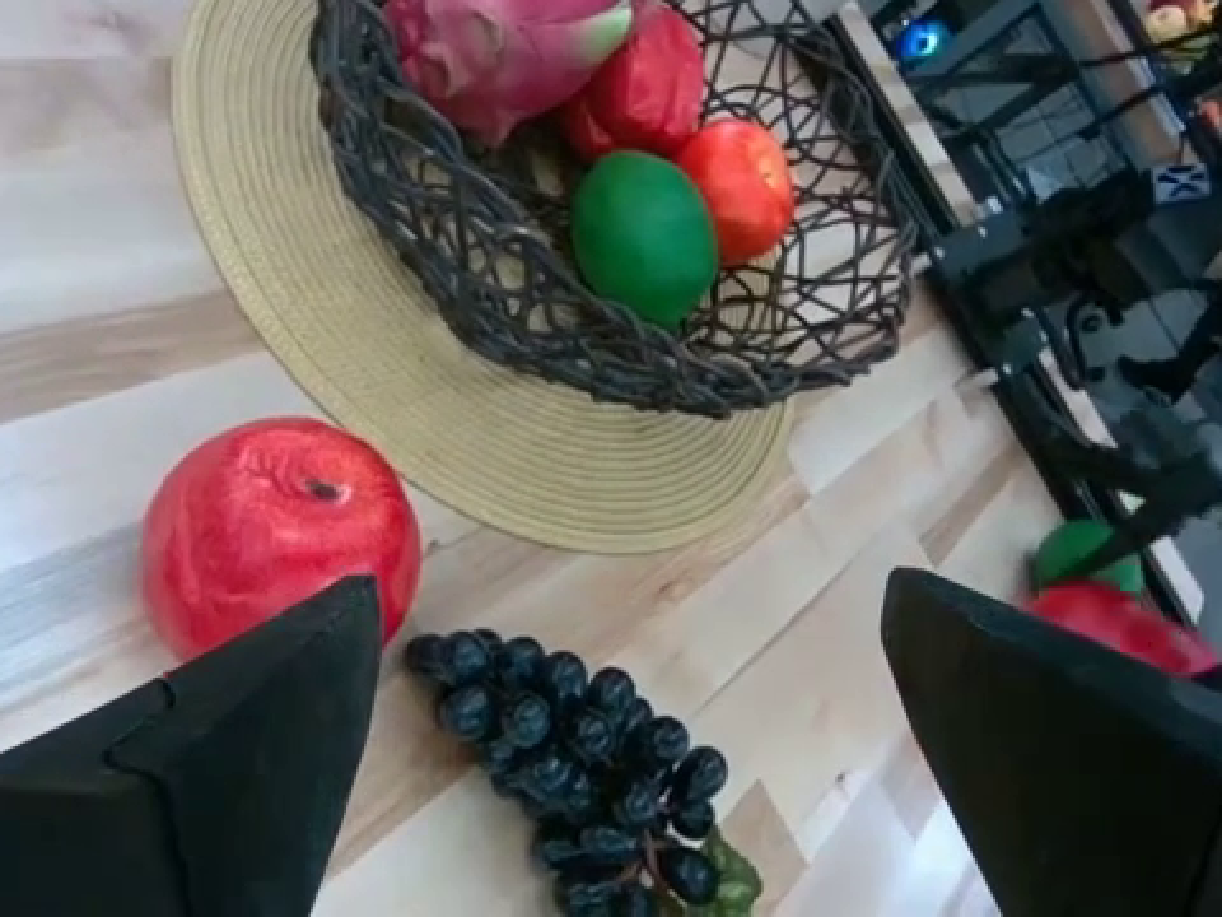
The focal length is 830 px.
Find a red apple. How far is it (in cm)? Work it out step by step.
Location: (281, 513)
Endpoints: (144, 546), (413, 522)
Size in the image = sqrt((413 - 144)**2 + (546 - 522)**2) = 270 px
Real size ~ 7.4 cm
Distance = focal length * real size / size in the image = 830 * 7.4 / 270 = 22.7 cm
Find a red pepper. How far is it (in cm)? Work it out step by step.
Location: (637, 105)
Endpoints: (591, 160), (699, 45)
Size in the image = sqrt((699 - 591)**2 + (160 - 45)**2) = 158 px
Real size ~ 7.9 cm
Distance = focal length * real size / size in the image = 830 * 7.9 / 158 = 41.5 cm
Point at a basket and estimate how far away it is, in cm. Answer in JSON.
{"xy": [790, 329], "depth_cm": 44.9}
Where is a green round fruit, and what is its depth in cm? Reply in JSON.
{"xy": [1078, 536], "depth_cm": 59.2}
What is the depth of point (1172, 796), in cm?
6.2
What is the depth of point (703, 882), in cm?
29.5
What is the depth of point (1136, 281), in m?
0.582
